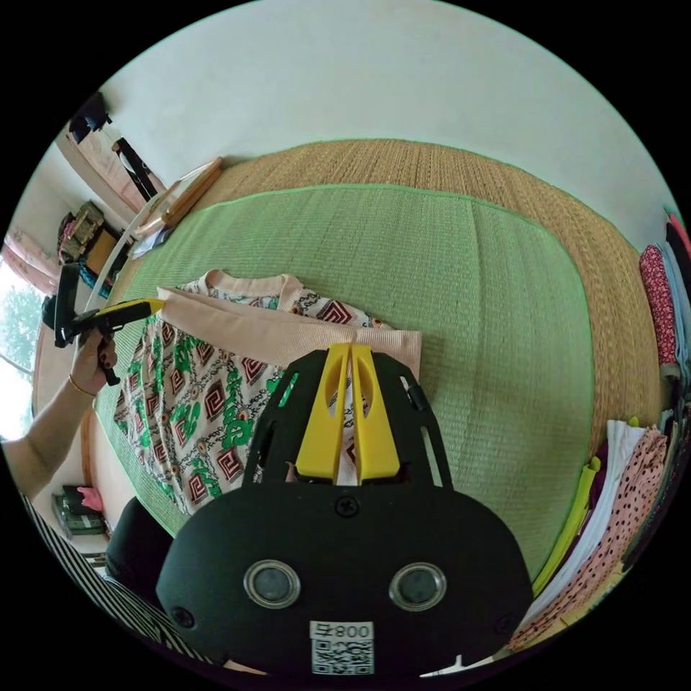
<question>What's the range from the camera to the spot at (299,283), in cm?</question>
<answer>Depth: 24.8 centimetres.</answer>
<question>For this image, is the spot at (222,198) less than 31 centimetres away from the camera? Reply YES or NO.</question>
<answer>NO</answer>
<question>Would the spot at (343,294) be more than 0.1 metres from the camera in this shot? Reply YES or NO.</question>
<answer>YES</answer>
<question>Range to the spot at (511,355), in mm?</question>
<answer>It's 187 millimetres away.</answer>
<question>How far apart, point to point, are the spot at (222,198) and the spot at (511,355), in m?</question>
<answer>About 0.737 metres apart.</answer>
